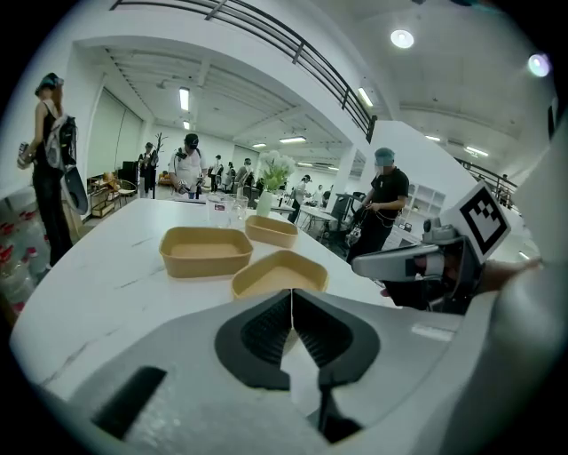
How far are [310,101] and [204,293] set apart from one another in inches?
108.94

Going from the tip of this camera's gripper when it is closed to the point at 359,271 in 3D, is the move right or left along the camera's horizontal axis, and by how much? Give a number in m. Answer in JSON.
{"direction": "right", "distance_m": 0.083}

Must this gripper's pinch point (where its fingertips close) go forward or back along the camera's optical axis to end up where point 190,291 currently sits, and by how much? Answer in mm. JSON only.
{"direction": "forward", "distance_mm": 53}

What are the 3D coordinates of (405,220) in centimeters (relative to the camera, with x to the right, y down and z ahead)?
(283.3, -10.1, 262.6)

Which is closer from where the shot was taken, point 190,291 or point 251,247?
point 190,291

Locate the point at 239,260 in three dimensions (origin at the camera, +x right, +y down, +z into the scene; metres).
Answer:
(-0.085, 0.063, 0.224)

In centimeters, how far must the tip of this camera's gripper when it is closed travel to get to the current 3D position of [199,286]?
16.8

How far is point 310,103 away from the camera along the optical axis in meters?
1.798

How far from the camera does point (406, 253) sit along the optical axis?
116 millimetres

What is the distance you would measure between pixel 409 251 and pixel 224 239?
0.339m

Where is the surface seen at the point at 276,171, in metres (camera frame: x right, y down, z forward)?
(-0.043, -0.210, 0.499)

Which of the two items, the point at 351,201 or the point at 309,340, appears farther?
the point at 351,201

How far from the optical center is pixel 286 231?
47.6 cm

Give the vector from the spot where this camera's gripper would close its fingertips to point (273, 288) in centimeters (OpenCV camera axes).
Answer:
(-3.2, 5.9, 11.4)

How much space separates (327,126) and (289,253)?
127.63 inches

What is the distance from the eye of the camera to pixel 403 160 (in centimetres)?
254.4

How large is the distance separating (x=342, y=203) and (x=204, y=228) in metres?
2.710

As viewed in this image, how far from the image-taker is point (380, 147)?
298.0cm

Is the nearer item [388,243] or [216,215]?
[216,215]

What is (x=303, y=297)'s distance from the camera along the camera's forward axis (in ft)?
0.300

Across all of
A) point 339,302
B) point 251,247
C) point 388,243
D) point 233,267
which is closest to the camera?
point 339,302

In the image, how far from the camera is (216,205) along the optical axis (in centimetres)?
31.2

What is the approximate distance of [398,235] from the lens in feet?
8.511

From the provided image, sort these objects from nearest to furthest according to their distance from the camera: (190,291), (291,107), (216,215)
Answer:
(190,291) → (216,215) → (291,107)

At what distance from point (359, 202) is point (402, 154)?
2.003 m

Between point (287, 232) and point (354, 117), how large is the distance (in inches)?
156.09

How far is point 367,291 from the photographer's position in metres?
0.275
